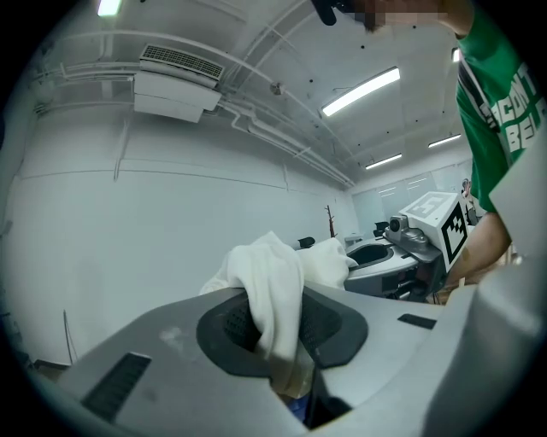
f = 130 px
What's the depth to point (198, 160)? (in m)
1.44 m
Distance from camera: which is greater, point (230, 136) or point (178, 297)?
Point (230, 136)
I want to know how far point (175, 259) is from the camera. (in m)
1.09 m
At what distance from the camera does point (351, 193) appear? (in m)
4.85 m
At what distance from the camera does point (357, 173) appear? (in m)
4.59 m
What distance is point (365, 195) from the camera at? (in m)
4.43 m
